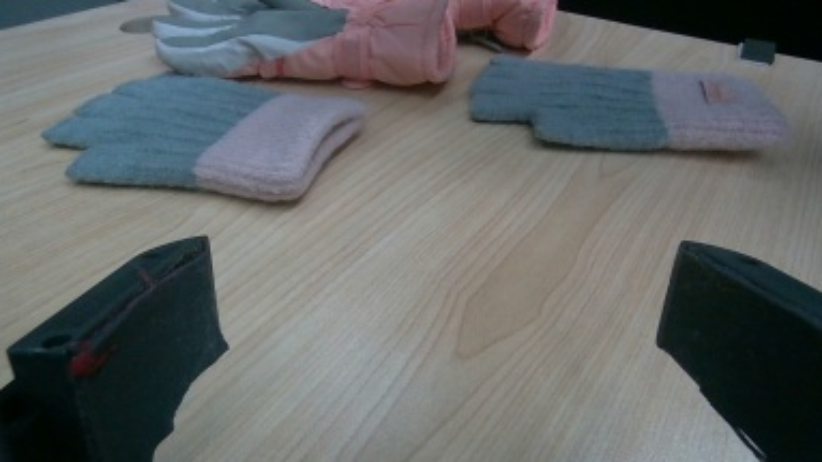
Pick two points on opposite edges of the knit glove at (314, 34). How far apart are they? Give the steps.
Actual size ≈ 19.9 cm
Endpoints: (155, 34), (453, 34)
Size in pixels = 453 − 155 = 298 px
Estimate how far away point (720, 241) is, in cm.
19.0
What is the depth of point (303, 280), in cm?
17.3
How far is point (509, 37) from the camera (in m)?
0.33
